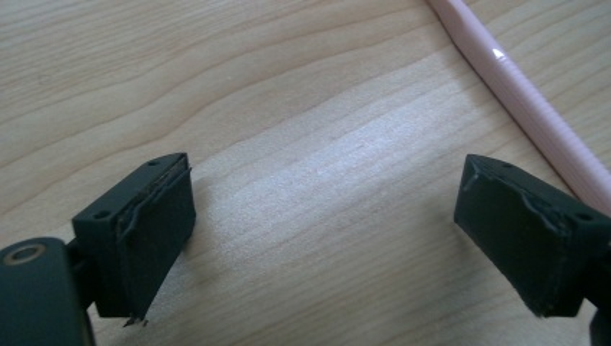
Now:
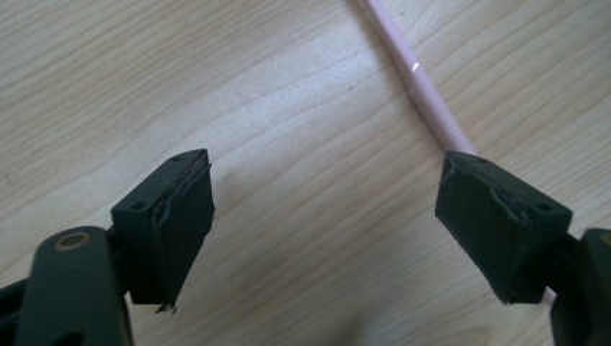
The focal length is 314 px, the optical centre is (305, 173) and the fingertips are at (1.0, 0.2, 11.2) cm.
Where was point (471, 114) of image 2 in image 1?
[536, 63]
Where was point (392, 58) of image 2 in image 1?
[437, 14]
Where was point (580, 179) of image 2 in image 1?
out of view
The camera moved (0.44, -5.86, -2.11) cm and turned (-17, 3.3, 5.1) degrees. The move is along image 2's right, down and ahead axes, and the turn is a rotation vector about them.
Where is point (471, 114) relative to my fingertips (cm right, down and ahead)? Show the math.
Same point in image 1: (536, 63)
Lens distortion: small
Without the rotation = (536, 63) rotated by (17, -3.3, -5.1) degrees = (530, -73)
Shift in y = -73 − 114 = -187 px
Pixels from centre = -73 − 173 = -246 px
Depth = (focal length × move down − pixels from centre × move ahead) ÷ shift = (314 × (-5.86) − (-246) × (-2.11)) ÷ (-187) = (-1840.04 − 519.06) ÷ (-187) = -2359.1 ÷ (-187) = 12.6 cm
Right of the camera = (x − centre x) × depth ÷ focal length = (471 − 305) × 12.6 ÷ 314 = 6.7 cm
Down from the camera = (y − centre y) × depth ÷ focal length = (114 − 173) × 12.6 ÷ 314 = -2.4 cm
Offset = (right, down, depth) − fingertips = (6.7, -2.4, 12.6) − (1.0, 0.2, 11.2) = (5.7, -2.6, 1.4) cm
Between the fingers? no
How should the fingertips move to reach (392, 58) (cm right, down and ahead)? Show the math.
Same point in image 1: (437, 14)
Lens distortion: small
Without the rotation = (437, 14) rotated by (17, -3.3, -5.1) degrees = (422, -136)
Shift in y = -136 − 58 = -194 px
Pixels from centre = -136 − 173 = -309 px
Depth = (focal length × move down − pixels from centre × move ahead) ÷ shift = (314 × (-5.86) − (-309) × (-2.11)) ÷ (-194) = (-1840.04 − 651.99) ÷ (-194) = -2492.03 ÷ (-194) = 12.8 cm
Right of the camera = (x − centre x) × depth ÷ focal length = (392 − 305) × 12.8 ÷ 314 = 3.5 cm
Down from the camera = (y − centre y) × depth ÷ focal length = (58 − 173) × 12.8 ÷ 314 = -4.7 cm
Offset = (right, down, depth) − fingertips = (3.5, -4.7, 12.8) − (1.0, 0.2, 11.2) = (2.5, -4.9, 1.6) cm
Between the fingers? no
